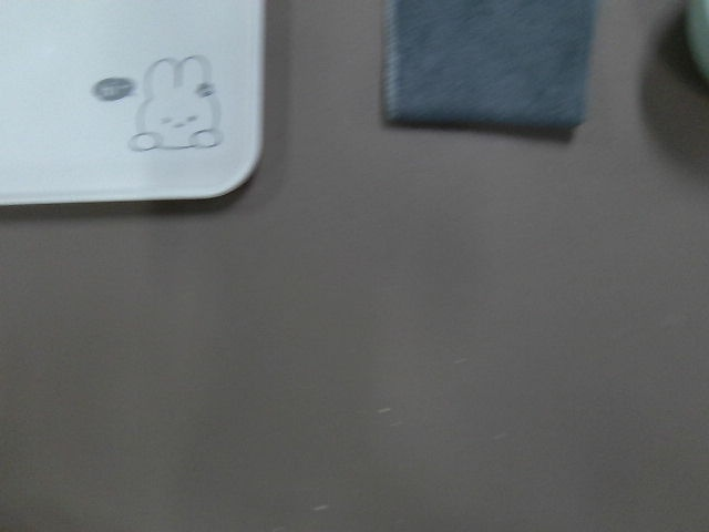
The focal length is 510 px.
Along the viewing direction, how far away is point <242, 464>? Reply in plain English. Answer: Somewhere near 321 millimetres.
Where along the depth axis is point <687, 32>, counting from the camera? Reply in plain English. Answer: About 323 millimetres.
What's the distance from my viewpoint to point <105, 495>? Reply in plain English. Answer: Approximately 325 millimetres.
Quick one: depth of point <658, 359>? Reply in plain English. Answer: Its depth is about 309 millimetres.
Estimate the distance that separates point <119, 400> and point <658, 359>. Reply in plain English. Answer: I get 338 millimetres.
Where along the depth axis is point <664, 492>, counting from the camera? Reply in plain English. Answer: Around 302 millimetres.
